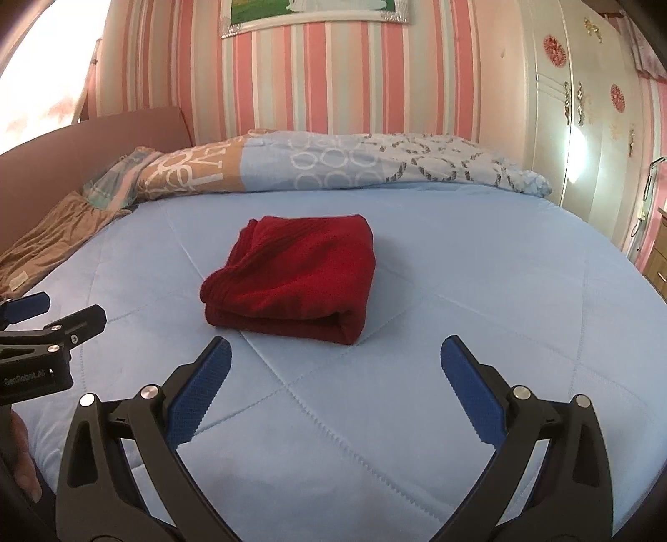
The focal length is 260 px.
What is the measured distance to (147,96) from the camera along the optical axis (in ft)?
3.783

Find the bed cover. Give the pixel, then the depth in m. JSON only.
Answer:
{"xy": [480, 292], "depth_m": 0.353}

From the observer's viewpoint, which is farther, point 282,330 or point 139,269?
point 139,269

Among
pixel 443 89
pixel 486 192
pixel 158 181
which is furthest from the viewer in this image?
pixel 443 89

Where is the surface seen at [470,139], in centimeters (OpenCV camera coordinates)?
(101.1, -93.5, 154.1)

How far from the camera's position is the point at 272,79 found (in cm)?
141.3

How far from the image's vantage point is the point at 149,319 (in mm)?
308

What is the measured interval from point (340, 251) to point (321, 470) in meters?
0.267

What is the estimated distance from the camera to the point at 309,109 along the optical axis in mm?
1536

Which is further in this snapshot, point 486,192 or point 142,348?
point 486,192

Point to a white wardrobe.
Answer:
[584,104]

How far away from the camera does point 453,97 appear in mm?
1393

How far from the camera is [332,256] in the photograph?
34.4cm

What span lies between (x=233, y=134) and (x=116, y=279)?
162.7 cm

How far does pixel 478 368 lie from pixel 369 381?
17.8 centimetres

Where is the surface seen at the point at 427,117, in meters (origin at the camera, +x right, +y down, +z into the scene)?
(0.654, -1.044, 1.501)

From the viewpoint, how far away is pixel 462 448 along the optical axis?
0.531 feet

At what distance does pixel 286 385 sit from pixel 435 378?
153 mm

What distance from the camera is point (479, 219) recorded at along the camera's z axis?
0.598m
